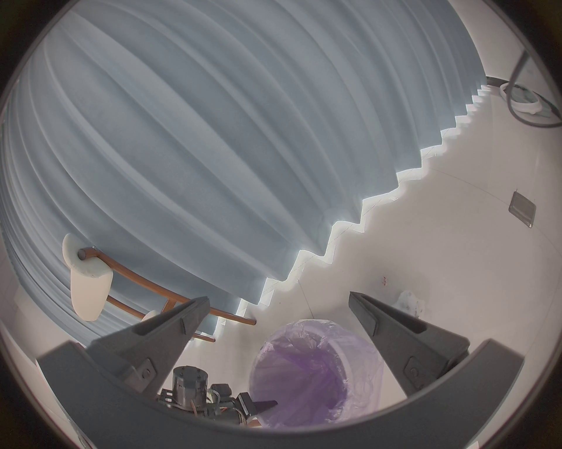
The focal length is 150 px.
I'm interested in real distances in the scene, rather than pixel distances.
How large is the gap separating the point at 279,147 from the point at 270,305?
60.3 centimetres

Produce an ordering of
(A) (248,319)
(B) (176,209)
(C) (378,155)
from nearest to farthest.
(B) (176,209)
(C) (378,155)
(A) (248,319)

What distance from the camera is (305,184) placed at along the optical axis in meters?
0.525

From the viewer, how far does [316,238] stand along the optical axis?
572 mm

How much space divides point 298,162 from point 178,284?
68.8cm

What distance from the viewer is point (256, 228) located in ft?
1.809

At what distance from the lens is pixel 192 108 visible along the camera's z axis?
0.277 m

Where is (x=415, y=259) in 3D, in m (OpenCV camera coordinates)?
(0.429, 0.109, 0.376)

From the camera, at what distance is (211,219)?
44.3cm

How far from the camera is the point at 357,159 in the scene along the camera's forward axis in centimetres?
47.1

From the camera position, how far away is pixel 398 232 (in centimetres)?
46.7

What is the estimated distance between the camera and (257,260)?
56.3 cm

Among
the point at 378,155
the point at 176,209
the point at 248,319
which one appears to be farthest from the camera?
the point at 248,319

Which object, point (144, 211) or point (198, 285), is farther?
point (198, 285)

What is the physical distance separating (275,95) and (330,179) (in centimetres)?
30.7

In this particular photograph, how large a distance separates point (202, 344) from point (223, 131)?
1100 mm

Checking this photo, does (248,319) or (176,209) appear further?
(248,319)

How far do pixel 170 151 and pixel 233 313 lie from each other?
2.207 feet

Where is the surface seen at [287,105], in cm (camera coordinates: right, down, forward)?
(1.8, -31.2, 33.2)

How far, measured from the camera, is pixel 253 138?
0.385 meters

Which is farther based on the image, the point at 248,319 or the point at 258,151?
the point at 248,319

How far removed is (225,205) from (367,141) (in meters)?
0.531

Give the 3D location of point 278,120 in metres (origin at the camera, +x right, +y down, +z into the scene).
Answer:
(-0.004, -0.281, 0.361)
